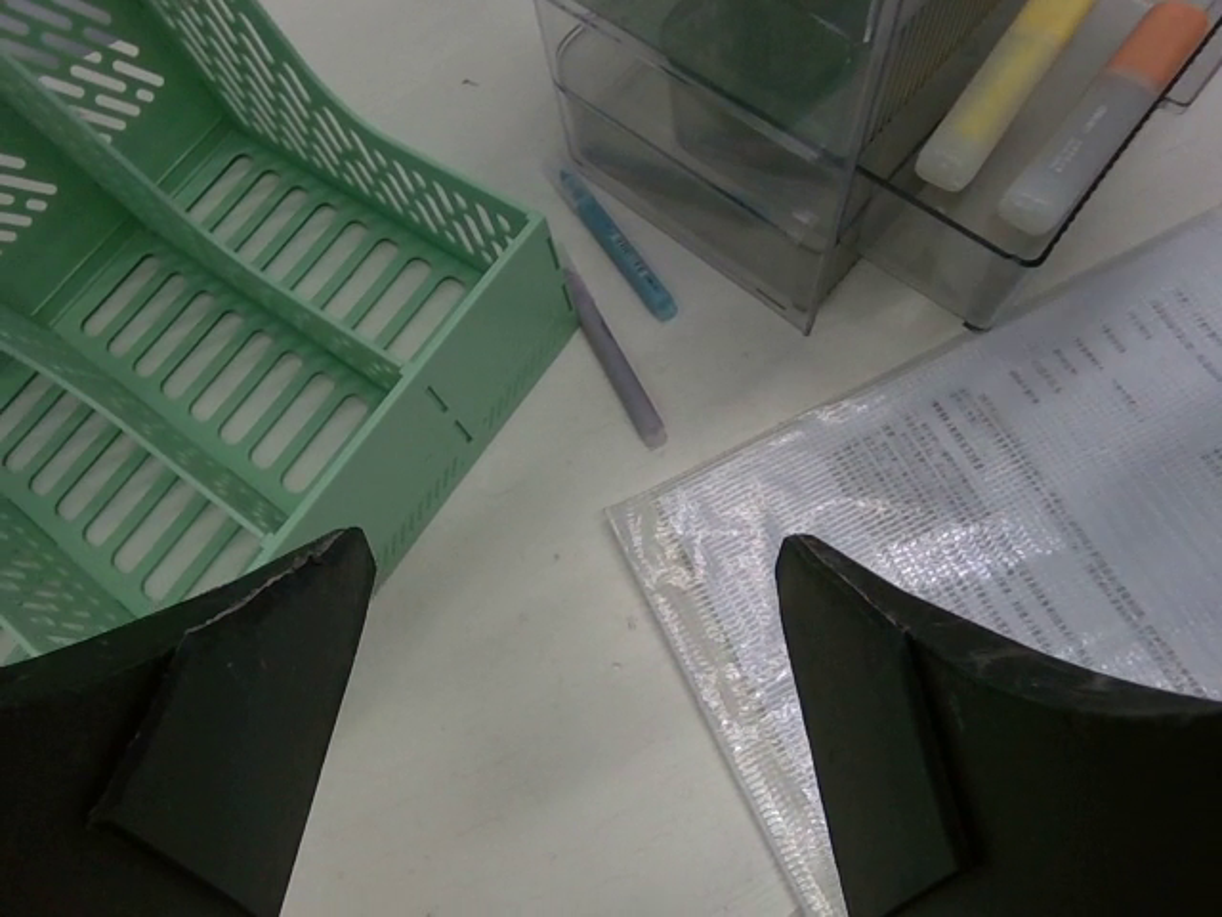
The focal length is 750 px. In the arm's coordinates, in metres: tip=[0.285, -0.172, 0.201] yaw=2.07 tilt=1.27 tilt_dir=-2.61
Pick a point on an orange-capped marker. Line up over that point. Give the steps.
Orange-capped marker: pixel (1110, 115)
Spot straight below the gripper: (633, 667)
Gap right in the picture ≈ 0.199 m
Gap up in the picture ≈ 0.200 m
Picture right, in the arm's axes = (cos(yaw), sin(yaw)) = (cos(2.07), sin(2.07)) = (-0.479, 0.878)
Picture up, in the arm's axes = (-sin(yaw), cos(yaw)) = (-0.878, -0.479)
Move = gap right · picture right + gap up · picture up = 0.199 · (-0.479, 0.878) + 0.200 · (-0.878, -0.479) = (-0.271, 0.079) m
New position = tip + move = (0.285, -0.172) + (-0.271, 0.079) = (0.014, -0.093) m
Length of the move = √((-0.271)² + 0.079²) = 0.282 m
Lined up to begin with (within 0.02 m)? 0.282 ≥ 0.02, so no
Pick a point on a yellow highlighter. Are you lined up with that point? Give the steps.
Yellow highlighter: pixel (995, 96)
Spot straight below the gripper: (633, 667)
Gap right in the picture ≈ 0.159 m
Gap up in the picture ≈ 0.217 m
Picture right, in the arm's axes = (cos(yaw), sin(yaw)) = (cos(2.07), sin(2.07)) = (-0.479, 0.878)
Picture up, in the arm's axes = (-sin(yaw), cos(yaw)) = (-0.878, -0.479)
Move = gap right · picture right + gap up · picture up = 0.159 · (-0.479, 0.878) + 0.217 · (-0.878, -0.479) = (-0.267, 0.036) m
New position = tip + move = (0.285, -0.172) + (-0.267, 0.036) = (0.018, -0.136) m
Length of the move = √((-0.267)² + 0.036²) = 0.269 m
Lined up (within 0.02 m)? 0.269 ≥ 0.02, so no
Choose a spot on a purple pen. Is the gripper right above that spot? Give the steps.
Purple pen: pixel (613, 358)
Spot straight below the gripper: (633, 667)
Gap right in the picture ≈ -0.007 m
Gap up in the picture ≈ 0.143 m
Picture right, in the arm's axes = (cos(yaw), sin(yaw)) = (cos(2.07), sin(2.07)) = (-0.479, 0.878)
Picture up, in the arm's axes = (-sin(yaw), cos(yaw)) = (-0.878, -0.479)
Move = gap right · picture right + gap up · picture up = -0.007 · (-0.479, 0.878) + 0.143 · (-0.878, -0.479) = (-0.122, -0.075) m
New position = tip + move = (0.285, -0.172) + (-0.122, -0.075) = (0.163, -0.247) m
Length of the move = √((-0.122)² + (-0.075)²) = 0.143 m
Lined up (within 0.02 m)? 0.143 ≥ 0.02, so no
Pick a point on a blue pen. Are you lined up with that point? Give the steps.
Blue pen: pixel (617, 243)
Spot straight below the gripper: (633, 667)
Gap right in the picture ≈ -0.004 m
Gap up in the picture ≈ 0.208 m
Picture right, in the arm's axes = (cos(yaw), sin(yaw)) = (cos(2.07), sin(2.07)) = (-0.479, 0.878)
Picture up, in the arm's axes = (-sin(yaw), cos(yaw)) = (-0.878, -0.479)
Move = gap right · picture right + gap up · picture up = -0.004 · (-0.479, 0.878) + 0.208 · (-0.878, -0.479) = (-0.181, -0.103) m
New position = tip + move = (0.285, -0.172) + (-0.181, -0.103) = (0.104, -0.275) m
Length of the move = √((-0.181)² + (-0.103)²) = 0.208 m
Lined up (within 0.02 m)? 0.208 ≥ 0.02, so no
